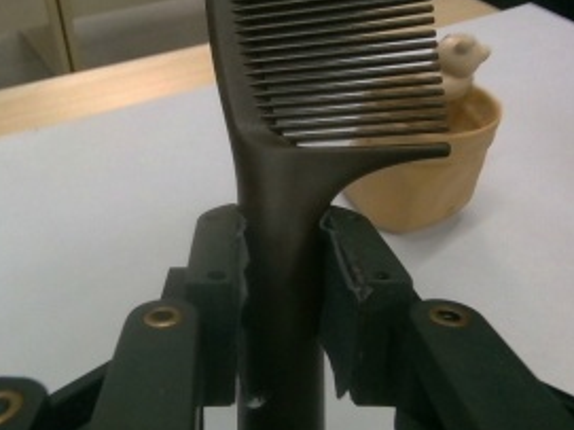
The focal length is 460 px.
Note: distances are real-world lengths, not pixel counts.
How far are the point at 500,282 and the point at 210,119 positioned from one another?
22.8 centimetres

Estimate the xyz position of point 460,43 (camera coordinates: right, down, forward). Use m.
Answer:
(0.095, -0.095, 0.266)

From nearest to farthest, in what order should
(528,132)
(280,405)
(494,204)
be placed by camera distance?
(280,405) < (494,204) < (528,132)

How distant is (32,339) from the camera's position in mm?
213

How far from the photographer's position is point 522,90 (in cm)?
45.3

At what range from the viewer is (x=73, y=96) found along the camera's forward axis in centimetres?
38.5

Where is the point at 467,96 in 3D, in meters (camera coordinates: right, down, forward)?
(0.105, -0.070, 0.285)

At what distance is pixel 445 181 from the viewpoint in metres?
0.27

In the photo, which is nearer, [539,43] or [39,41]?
[539,43]

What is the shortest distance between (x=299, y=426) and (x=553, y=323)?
0.24m

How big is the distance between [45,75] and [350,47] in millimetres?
1726

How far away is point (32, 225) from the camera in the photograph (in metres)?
0.26

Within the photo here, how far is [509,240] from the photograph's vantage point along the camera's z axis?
31.2 centimetres

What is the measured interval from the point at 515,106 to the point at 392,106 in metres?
0.39

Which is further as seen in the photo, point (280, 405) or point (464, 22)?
point (464, 22)

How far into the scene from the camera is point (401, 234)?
30.1cm

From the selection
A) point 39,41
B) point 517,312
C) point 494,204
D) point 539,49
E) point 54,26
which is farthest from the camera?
point 39,41

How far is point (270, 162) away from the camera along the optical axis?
84mm

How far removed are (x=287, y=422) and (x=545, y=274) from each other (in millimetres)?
264

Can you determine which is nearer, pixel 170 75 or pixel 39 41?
pixel 170 75

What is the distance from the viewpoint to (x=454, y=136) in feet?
0.81

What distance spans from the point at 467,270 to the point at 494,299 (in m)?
0.02

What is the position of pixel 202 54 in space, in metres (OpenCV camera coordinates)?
(-0.087, -0.164, 0.462)
